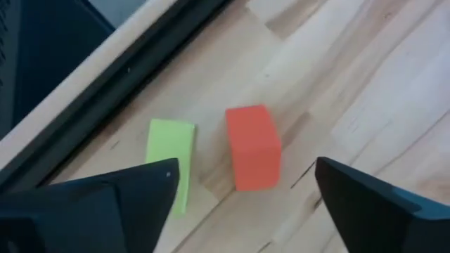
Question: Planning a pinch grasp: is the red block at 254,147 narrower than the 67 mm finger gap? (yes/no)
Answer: yes

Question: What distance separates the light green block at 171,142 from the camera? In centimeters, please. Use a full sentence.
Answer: The distance between the lens and the light green block at 171,142 is 15 cm.

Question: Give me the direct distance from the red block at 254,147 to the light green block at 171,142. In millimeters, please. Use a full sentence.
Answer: A string stretched from the red block at 254,147 to the light green block at 171,142 would measure 53 mm.

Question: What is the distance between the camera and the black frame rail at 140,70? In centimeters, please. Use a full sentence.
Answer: The depth of the black frame rail at 140,70 is 15 cm.

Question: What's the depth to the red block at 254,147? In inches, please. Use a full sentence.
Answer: The red block at 254,147 has a depth from the camera of 6 in.

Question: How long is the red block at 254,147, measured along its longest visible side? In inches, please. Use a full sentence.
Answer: The span of the red block at 254,147 along its longest direction is 2 in.

